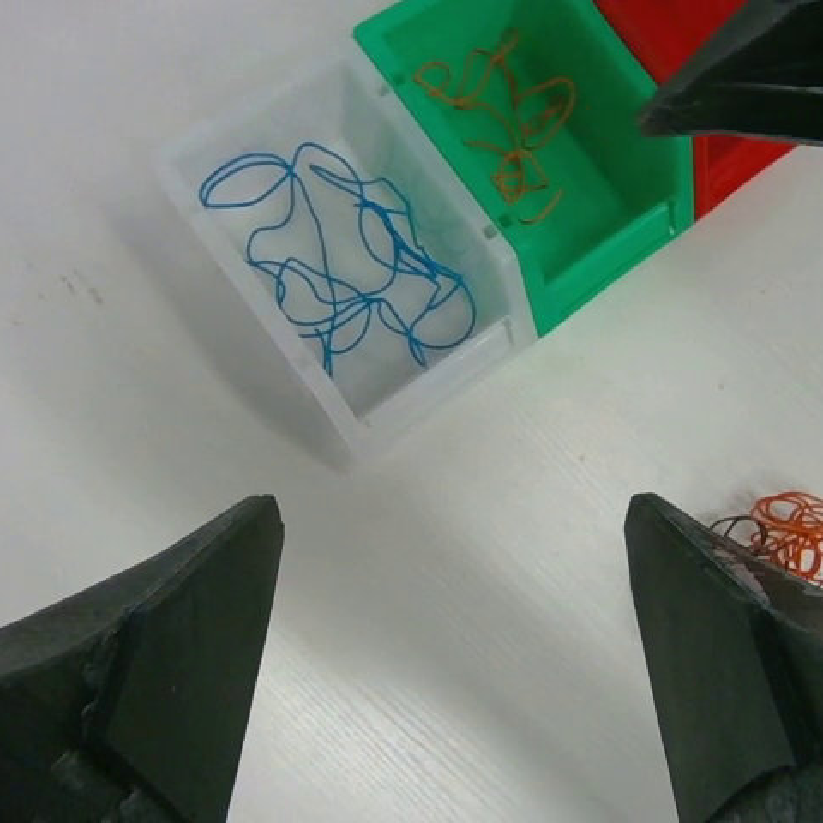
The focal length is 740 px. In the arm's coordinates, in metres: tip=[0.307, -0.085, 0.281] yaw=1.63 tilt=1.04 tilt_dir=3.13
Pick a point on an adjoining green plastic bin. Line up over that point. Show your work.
Adjoining green plastic bin: pixel (618, 170)
Going straight down, the gripper lands at: (399, 522)
Error right in the picture ~ 0.129 m
Error up in the picture ~ 0.209 m
Picture right, in the arm's axes = (cos(yaw), sin(yaw)) = (cos(1.63), sin(1.63)) = (-0.059, 0.998)
Picture up, in the arm's axes = (-sin(yaw), cos(yaw)) = (-0.998, -0.059)
Move = error right * picture right + error up * picture up = 0.129 * (-0.059, 0.998) + 0.209 * (-0.998, -0.059) = (-0.216, 0.116) m
New position = tip + move = (0.307, -0.085) + (-0.216, 0.116) = (0.091, 0.031) m
Distance to move = sqrt((-0.216)**2 + 0.116**2) = 0.245 m
Lined up before moving (within 0.02 m)? 0.245 >= 0.02, so no
